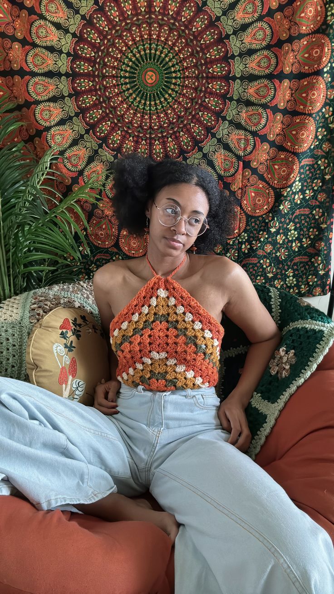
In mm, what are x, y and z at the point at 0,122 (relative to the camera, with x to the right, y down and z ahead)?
(-670, -702, 1747)

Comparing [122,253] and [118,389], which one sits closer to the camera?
[118,389]

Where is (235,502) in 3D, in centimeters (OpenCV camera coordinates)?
(15, 46, 97)

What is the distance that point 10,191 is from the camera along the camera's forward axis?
1762 mm

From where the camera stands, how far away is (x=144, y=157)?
1.71 m

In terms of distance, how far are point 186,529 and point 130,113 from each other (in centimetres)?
161

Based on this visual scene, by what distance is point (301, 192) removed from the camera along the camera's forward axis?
1917mm

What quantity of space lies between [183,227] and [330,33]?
3.52 feet

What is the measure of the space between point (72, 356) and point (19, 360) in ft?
0.60

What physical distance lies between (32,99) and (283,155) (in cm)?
110

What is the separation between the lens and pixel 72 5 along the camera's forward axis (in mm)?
1756

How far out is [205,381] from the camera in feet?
4.41

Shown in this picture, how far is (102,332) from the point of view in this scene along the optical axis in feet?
5.22

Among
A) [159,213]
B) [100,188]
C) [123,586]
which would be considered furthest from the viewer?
[100,188]

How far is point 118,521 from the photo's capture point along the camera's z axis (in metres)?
1.08

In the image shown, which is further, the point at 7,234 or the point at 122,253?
the point at 122,253

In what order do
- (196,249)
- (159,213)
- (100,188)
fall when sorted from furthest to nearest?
1. (100,188)
2. (196,249)
3. (159,213)

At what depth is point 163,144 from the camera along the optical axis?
1.92m

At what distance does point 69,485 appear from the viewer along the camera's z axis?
1.09 m

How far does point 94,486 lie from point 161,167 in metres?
1.00

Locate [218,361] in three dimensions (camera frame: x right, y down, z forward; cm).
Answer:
(16, 21, 138)

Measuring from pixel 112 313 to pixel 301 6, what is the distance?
1402 millimetres
